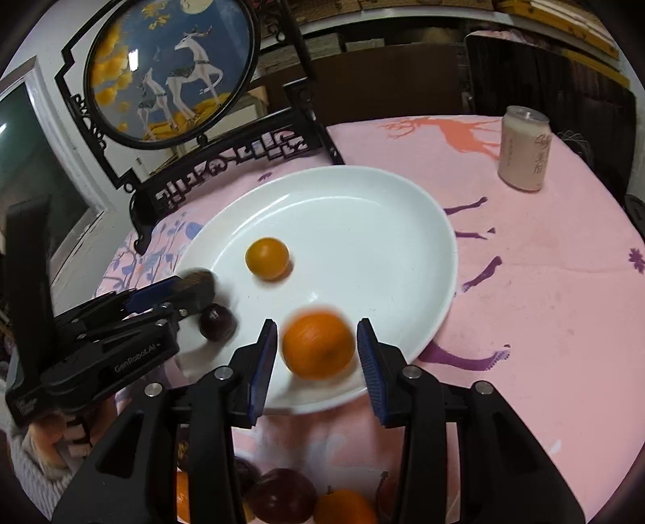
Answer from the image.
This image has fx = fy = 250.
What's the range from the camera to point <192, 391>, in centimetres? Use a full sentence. Point <192, 391> sits 6.6 cm from the camera.
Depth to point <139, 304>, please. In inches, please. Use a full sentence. Along the camera's viewing axis, point <139, 304> is 6.4 in out.
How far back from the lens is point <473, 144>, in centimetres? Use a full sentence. The range from the camera to point <473, 144> is 29.1 cm.
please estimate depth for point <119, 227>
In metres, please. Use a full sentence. Point <119, 227> sits 0.973 m from the camera.
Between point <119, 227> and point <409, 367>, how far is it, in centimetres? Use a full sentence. The 3D distance between point <409, 367> and point <119, 227> comes to 141.3 cm.
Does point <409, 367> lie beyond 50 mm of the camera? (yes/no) yes
